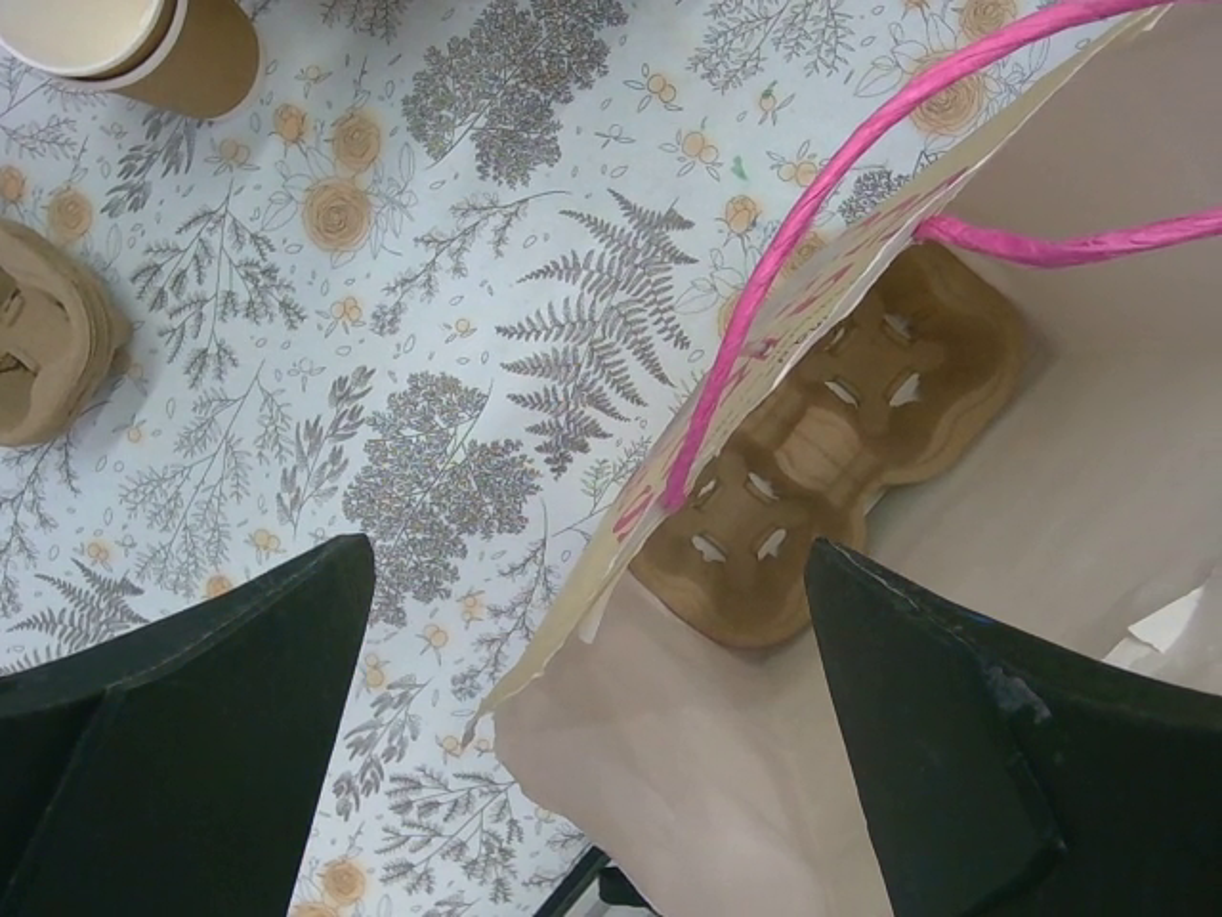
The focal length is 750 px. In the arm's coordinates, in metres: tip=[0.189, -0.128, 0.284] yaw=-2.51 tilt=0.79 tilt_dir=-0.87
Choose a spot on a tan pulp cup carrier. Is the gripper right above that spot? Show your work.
Tan pulp cup carrier: pixel (881, 409)
Spot straight below the gripper: (628, 453)
Gap right in the picture ≈ 0.134 m
Gap up in the picture ≈ 0.024 m
Picture right, in the arm's axes = (cos(yaw), sin(yaw)) = (cos(-2.51), sin(-2.51)) = (-0.807, -0.590)
Picture up, in the arm's axes = (-sin(yaw), cos(yaw)) = (0.590, -0.807)
Move = gap right × picture right + gap up × picture up = 0.134 × (-0.807, -0.590) + 0.024 × (0.590, -0.807) = (-0.094, -0.098) m
Goal = tip + move = (0.189, -0.128) + (-0.094, -0.098) = (0.095, -0.226) m
Distance to move = √((-0.094)² + (-0.098)²) = 0.136 m
Lined up (within 0.02 m)? 0.136 ≥ 0.02, so no
